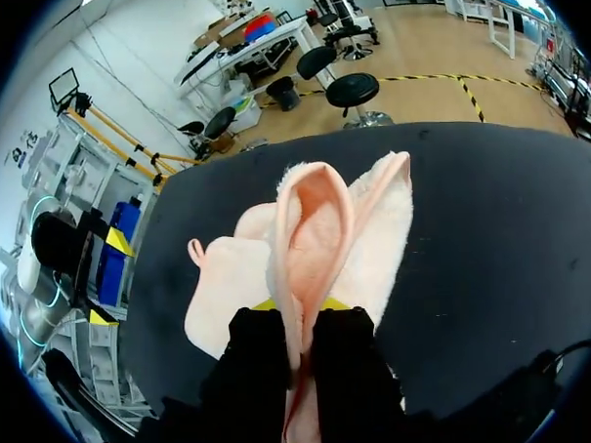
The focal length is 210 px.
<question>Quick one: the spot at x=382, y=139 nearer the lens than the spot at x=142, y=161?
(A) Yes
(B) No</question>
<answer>A</answer>
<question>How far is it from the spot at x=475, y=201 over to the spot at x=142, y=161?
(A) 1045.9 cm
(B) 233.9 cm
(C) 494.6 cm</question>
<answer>B</answer>
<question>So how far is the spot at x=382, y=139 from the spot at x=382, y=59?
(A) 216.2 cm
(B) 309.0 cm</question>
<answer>A</answer>
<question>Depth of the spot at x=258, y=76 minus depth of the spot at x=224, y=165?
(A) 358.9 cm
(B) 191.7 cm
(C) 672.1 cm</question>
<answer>B</answer>
